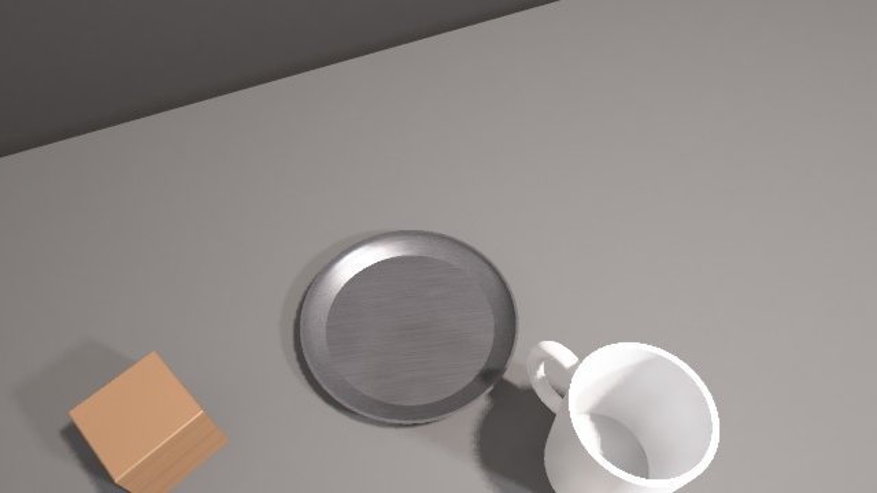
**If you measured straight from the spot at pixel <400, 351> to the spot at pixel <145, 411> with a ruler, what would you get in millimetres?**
159

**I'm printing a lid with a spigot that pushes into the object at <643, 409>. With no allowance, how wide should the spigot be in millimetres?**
67

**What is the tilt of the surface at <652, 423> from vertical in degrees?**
2

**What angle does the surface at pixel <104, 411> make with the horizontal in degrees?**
0

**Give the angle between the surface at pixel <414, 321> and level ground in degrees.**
0

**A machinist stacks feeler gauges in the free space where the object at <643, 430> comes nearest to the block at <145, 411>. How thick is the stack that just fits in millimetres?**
188

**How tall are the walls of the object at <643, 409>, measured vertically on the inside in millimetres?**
90

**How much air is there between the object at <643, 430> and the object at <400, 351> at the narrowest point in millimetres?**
22

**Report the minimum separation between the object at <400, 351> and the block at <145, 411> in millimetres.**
63

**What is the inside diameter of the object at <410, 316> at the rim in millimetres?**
148

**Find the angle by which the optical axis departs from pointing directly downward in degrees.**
36

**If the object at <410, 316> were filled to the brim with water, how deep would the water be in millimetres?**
11

